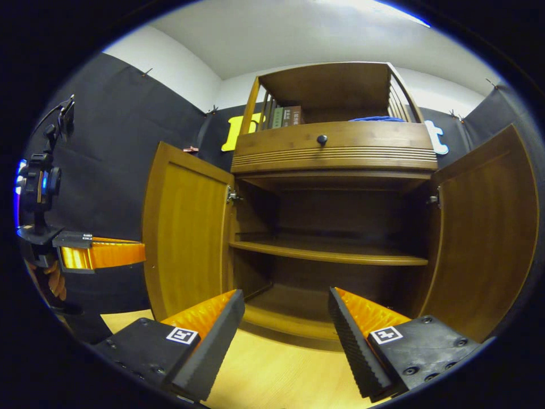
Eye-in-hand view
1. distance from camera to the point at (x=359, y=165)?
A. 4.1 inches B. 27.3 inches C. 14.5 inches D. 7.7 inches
C
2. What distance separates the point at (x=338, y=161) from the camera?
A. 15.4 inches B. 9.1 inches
A
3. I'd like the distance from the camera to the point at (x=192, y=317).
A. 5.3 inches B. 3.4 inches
B
